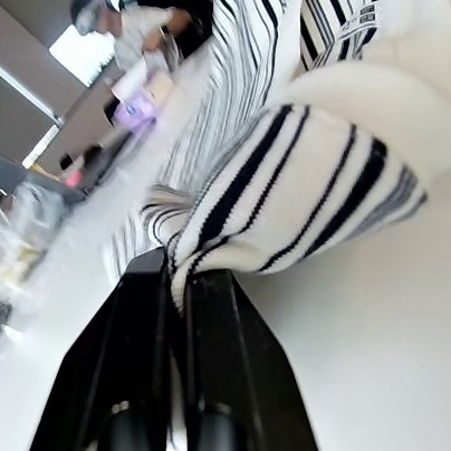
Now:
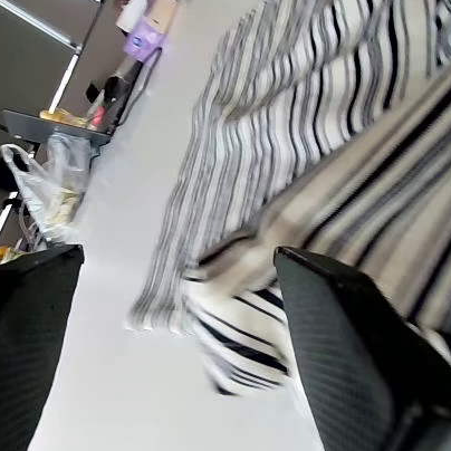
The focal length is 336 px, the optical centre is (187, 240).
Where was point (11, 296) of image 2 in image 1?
on the gripper
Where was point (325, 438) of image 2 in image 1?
on the gripper
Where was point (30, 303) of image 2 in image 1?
on the gripper
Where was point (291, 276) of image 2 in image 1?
on the gripper
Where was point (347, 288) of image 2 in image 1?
on the gripper
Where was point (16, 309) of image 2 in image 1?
on the gripper
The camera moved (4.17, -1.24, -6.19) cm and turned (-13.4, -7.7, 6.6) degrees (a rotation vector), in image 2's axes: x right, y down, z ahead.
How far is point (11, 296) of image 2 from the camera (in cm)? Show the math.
Same point in image 1: it moves with the camera, so can't triangulate
Depth by eye ≈ 6.5 cm
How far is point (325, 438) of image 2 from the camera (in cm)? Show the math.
Same point in image 1: it moves with the camera, so can't triangulate
Depth by eye ≈ 7.2 cm
